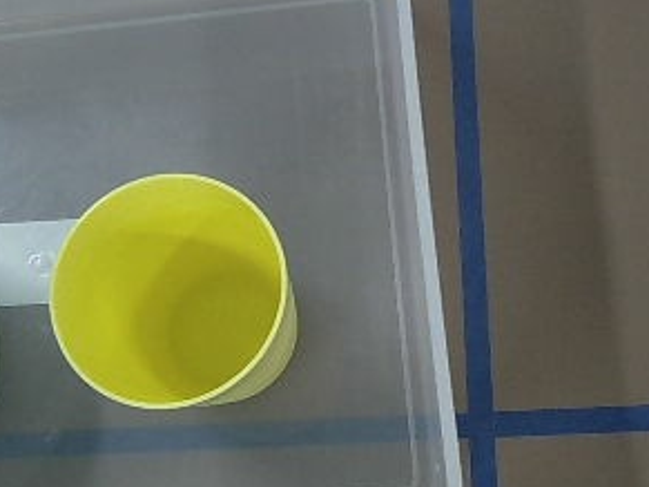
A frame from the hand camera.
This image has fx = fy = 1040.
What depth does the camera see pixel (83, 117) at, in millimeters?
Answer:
Looks like 447 millimeters.
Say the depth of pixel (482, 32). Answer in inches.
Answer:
Looks like 17.1 inches.
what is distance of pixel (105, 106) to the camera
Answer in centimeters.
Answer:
44.7 centimeters, roughly.
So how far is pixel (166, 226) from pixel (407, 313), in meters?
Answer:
0.100 meters
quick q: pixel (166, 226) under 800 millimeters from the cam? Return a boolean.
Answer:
True
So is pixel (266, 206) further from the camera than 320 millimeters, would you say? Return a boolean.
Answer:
True
